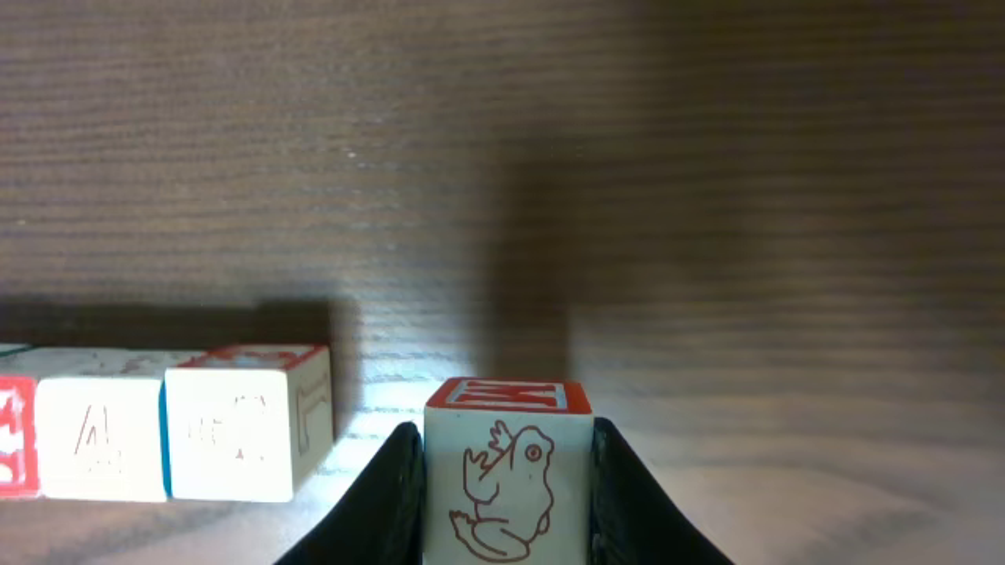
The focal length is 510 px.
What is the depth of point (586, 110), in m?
0.14
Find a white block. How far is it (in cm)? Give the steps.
Pixel: (507, 429)
Edges: (427, 471), (588, 471)
Apparent size = 588 - 427 = 161 px
True size ~ 2.6 cm
Distance from the camera = focal length * true size / apparent size = 510 * 2.6 / 161 = 8.2 cm
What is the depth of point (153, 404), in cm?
11.6
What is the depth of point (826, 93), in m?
0.13
